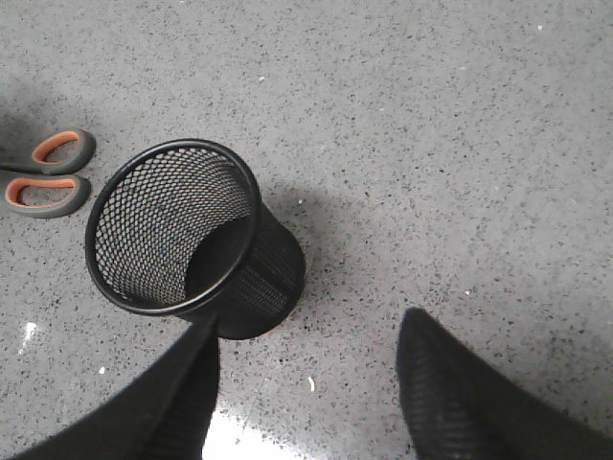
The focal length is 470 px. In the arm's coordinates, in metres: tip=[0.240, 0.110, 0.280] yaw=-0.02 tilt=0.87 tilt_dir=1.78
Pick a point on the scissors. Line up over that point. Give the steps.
Scissors: at (15, 167)
Where the gripper would land: (389, 409)
Error right in the picture: about -0.279 m
Error up in the picture: about 0.195 m
Picture right, in the arm's axes = (cos(yaw), sin(yaw)) = (cos(-0.02), sin(-0.02)) = (1.000, -0.020)
Picture up, in the arm's axes = (-sin(yaw), cos(yaw)) = (0.020, 1.000)
Move = error right * picture right + error up * picture up = -0.279 * (1.000, -0.020) + 0.195 * (0.020, 1.000) = (-0.275, 0.201) m
Goal = tip + move = (0.240, 0.110) + (-0.275, 0.201) = (-0.035, 0.311) m
Distance to move = sqrt((-0.275)^2 + 0.201^2) = 0.341 m
Lined up to begin with (within 0.02 m)? 0.341 >= 0.02, so no
